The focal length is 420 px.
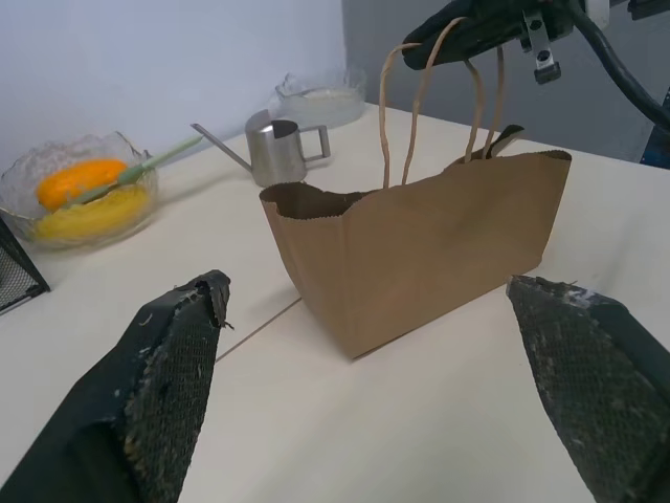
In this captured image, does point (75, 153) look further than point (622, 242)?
Yes

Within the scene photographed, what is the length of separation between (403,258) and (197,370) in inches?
8.52

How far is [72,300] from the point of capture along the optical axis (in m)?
0.42

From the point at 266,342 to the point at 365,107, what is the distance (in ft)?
1.92

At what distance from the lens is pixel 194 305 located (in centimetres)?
8.1

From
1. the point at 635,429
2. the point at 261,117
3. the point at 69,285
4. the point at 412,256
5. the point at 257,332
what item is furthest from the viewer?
the point at 261,117

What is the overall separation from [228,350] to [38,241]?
0.937 ft

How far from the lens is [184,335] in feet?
0.25

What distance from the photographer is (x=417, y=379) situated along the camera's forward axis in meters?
0.30

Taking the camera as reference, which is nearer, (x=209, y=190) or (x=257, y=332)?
(x=257, y=332)

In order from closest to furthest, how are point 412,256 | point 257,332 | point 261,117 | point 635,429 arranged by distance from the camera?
point 635,429 < point 412,256 < point 257,332 < point 261,117

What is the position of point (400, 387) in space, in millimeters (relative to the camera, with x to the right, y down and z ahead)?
(48, 96, 294)

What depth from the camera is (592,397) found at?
0.07 metres

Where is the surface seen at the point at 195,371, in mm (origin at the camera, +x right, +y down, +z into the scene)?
(-27, 23, 80)

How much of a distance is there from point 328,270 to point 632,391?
210 millimetres

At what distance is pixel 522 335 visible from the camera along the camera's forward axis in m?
0.10

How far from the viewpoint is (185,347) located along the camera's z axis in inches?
2.98

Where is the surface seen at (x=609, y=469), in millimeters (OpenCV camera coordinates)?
(46, 36, 67)

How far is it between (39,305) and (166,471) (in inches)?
17.38

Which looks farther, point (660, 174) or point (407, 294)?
point (660, 174)

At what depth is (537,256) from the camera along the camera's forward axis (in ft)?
1.20

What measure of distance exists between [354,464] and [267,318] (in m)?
0.15

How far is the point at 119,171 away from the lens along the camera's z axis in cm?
54.5
